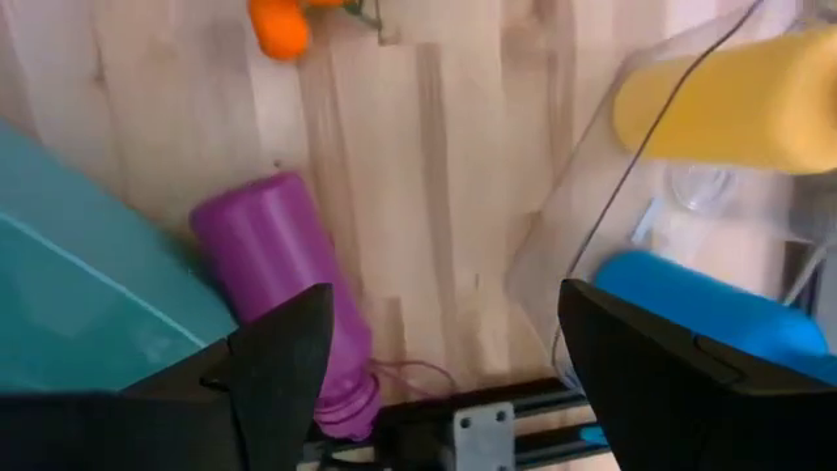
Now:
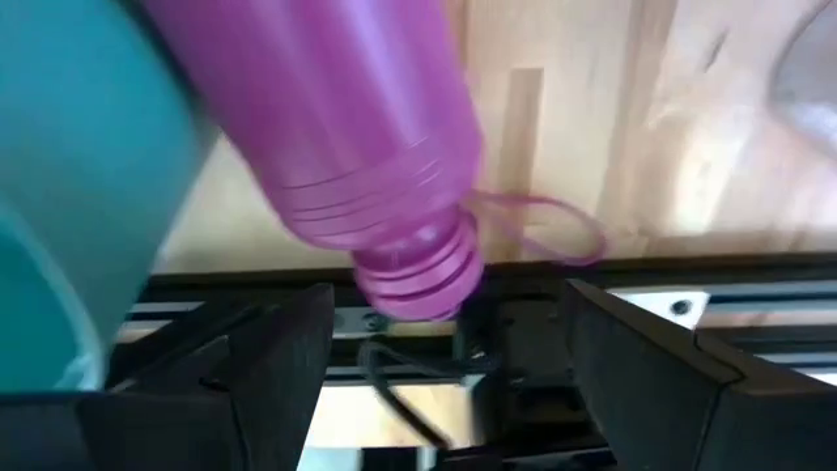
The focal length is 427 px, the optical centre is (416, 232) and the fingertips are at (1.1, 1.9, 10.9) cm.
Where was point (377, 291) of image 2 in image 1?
[323, 420]
